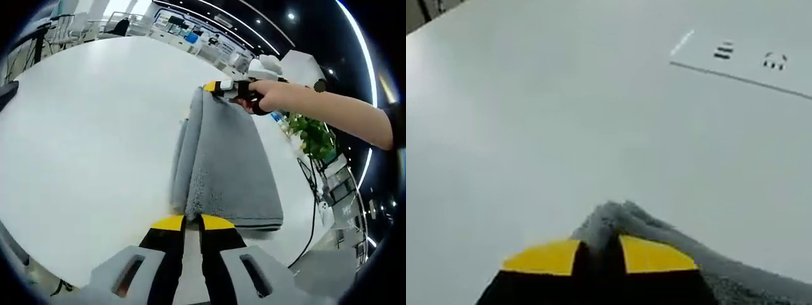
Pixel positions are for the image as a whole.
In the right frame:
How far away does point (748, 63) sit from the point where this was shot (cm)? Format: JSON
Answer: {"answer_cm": 21.9}
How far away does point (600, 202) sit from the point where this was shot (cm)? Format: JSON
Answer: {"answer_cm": 16.5}
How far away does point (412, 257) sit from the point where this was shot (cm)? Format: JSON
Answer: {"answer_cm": 15.4}
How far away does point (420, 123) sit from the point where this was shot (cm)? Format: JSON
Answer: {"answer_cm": 24.6}
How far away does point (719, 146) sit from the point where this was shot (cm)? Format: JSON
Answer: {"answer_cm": 17.4}
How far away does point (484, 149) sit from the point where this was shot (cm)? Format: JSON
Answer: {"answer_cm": 20.9}
